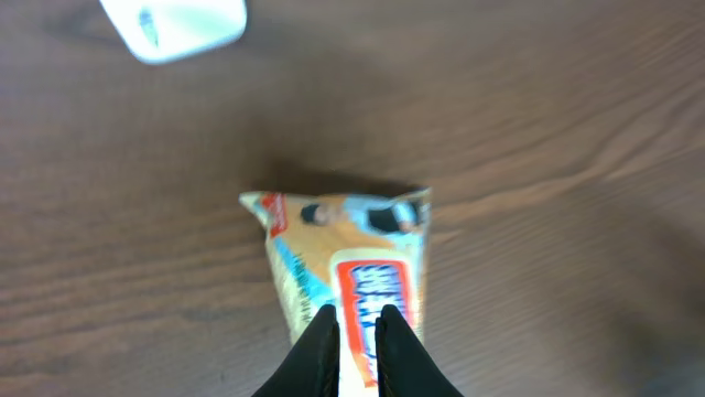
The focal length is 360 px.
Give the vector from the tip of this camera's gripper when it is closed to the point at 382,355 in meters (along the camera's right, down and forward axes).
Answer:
(0.006, -0.003, -0.026)

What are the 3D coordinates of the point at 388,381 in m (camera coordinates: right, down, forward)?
(0.006, 0.031, 0.061)

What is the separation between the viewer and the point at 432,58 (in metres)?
0.319

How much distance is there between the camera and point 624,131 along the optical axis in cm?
32.8

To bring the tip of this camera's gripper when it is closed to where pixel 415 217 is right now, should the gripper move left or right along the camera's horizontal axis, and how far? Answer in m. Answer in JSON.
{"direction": "right", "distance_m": 0.040}

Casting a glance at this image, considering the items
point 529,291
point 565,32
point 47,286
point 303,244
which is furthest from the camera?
point 565,32

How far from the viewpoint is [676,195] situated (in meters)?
0.317

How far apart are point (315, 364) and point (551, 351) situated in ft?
0.853

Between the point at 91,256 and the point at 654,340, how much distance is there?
41.7cm

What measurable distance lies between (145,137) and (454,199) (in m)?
0.238

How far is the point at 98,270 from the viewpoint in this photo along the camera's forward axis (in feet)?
0.763

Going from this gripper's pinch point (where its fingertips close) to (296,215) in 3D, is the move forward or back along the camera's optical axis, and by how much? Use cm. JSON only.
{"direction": "forward", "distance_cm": 11.1}

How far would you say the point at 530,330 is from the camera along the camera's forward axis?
264 mm

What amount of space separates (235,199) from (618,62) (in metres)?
0.386

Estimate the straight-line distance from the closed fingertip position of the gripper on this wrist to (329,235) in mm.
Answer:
104

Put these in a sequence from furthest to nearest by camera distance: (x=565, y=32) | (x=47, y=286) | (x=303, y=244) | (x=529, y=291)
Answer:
(x=565, y=32) → (x=529, y=291) → (x=47, y=286) → (x=303, y=244)

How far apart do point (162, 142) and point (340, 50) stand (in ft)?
0.532

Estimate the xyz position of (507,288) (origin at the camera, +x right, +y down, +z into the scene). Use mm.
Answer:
(115, 67, 270)

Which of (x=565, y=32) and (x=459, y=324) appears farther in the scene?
(x=565, y=32)

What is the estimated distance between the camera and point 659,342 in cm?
27.6

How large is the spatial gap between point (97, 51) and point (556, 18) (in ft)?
1.363

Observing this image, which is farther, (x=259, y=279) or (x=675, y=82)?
(x=675, y=82)

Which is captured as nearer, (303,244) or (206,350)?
(303,244)

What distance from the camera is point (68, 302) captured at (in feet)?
0.741

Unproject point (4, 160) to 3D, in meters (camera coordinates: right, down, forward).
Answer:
(-0.239, -0.027, 0.242)

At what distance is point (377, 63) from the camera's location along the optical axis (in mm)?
309

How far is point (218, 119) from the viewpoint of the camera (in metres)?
0.273
